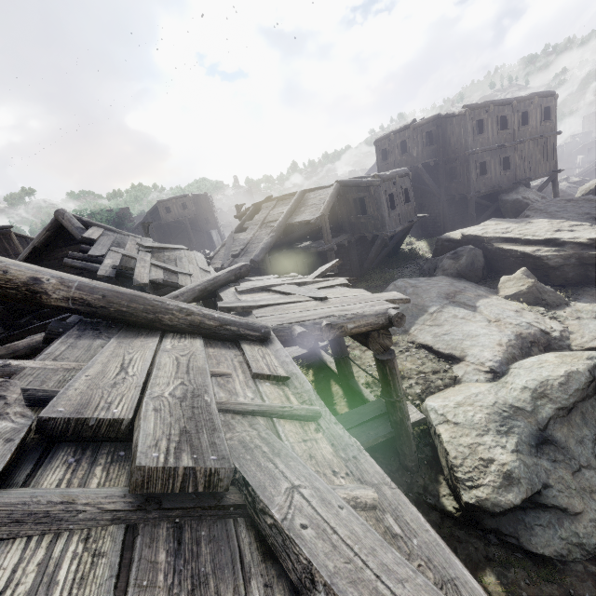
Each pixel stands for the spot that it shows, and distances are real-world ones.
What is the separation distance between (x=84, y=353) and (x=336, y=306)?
4046mm

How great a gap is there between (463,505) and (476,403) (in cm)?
205

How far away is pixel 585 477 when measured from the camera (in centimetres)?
575

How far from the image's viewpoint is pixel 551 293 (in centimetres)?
1055

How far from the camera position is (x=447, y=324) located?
9758 millimetres

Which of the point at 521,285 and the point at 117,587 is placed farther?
the point at 521,285

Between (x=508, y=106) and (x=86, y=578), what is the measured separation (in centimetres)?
2945

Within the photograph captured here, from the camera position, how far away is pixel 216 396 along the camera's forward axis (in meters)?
2.50

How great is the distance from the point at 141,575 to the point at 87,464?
661 millimetres

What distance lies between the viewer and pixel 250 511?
1.47m

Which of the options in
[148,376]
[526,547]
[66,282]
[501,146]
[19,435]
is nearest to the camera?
[19,435]

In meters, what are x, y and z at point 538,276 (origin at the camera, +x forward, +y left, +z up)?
(12.23, -9.88, 0.90)

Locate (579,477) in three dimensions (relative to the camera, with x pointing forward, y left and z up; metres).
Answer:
(5.73, -5.41, -3.44)

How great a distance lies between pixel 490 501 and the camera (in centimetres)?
507

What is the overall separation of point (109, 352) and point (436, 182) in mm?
26023

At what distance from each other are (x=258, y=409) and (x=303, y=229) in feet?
48.1

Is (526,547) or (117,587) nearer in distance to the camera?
(117,587)

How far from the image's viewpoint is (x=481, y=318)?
31.5 ft

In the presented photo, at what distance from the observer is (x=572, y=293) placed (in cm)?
1116

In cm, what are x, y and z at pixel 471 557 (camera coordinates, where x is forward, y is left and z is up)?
(511, -298, -444)

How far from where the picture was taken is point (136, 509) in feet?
4.26

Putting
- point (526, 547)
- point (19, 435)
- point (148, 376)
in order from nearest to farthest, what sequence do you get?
1. point (19, 435)
2. point (148, 376)
3. point (526, 547)

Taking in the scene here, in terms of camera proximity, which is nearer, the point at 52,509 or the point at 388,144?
the point at 52,509
